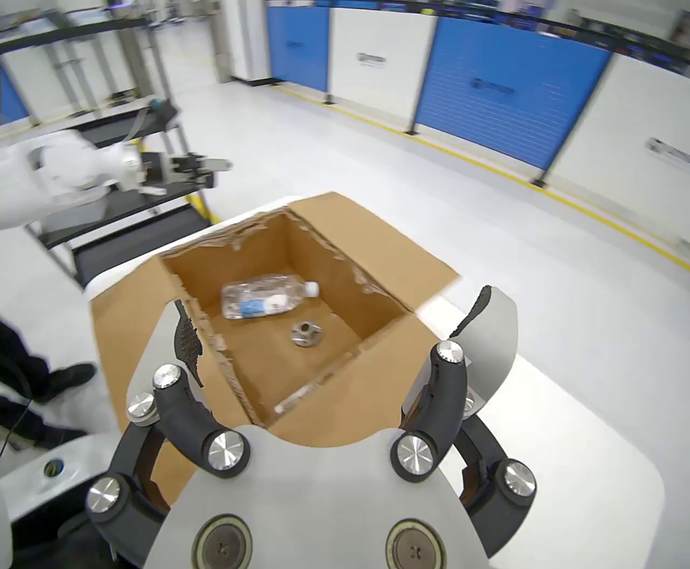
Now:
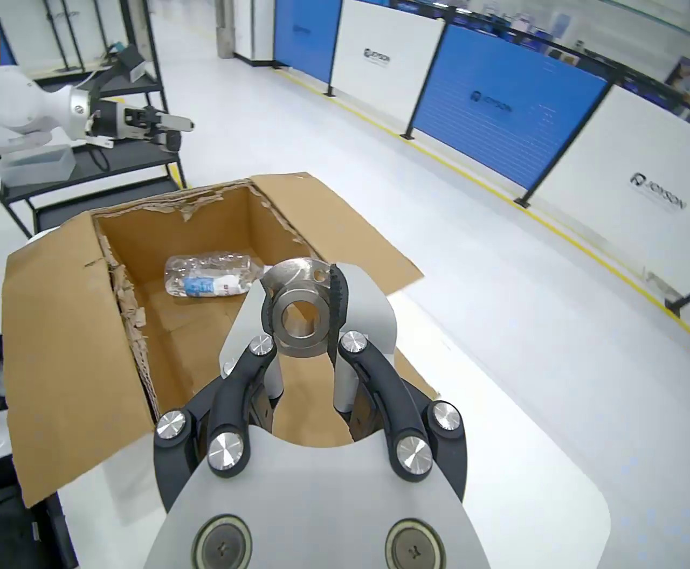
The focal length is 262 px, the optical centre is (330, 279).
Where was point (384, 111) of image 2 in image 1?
[385, 111]
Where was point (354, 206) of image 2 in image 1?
[368, 209]
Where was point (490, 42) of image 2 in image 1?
[483, 28]
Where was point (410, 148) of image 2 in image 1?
[416, 144]
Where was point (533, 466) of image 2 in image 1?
[583, 445]
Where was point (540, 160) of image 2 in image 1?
[550, 138]
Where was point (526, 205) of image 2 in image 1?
[542, 184]
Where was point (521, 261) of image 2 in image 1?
[544, 243]
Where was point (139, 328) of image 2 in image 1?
[222, 352]
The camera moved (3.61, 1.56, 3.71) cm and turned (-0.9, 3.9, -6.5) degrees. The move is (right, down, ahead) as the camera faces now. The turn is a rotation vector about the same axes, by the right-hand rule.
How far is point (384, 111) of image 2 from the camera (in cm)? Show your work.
In image 1: (385, 111)
Lens distortion: too large to triangulate
Estimated depth ≈ 305.8 cm
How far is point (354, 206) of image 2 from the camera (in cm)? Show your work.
In image 1: (368, 209)
Lens distortion: small
Corrected for the turn = (368, 209) rotated by (0.9, -3.9, 6.5) degrees = (358, 209)
Parallax in x = 358 − 354 = 4 px, too small to triangulate
Estimated depth ≈ 187.5 cm
